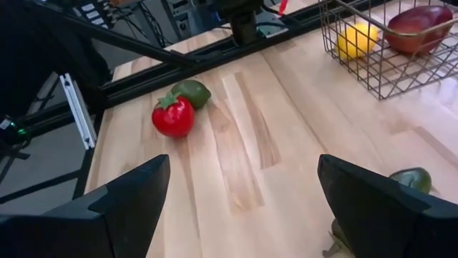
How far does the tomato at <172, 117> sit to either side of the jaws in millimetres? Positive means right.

-96

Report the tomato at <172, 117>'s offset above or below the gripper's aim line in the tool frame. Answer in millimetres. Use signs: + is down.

56

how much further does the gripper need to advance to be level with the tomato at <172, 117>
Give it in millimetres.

248

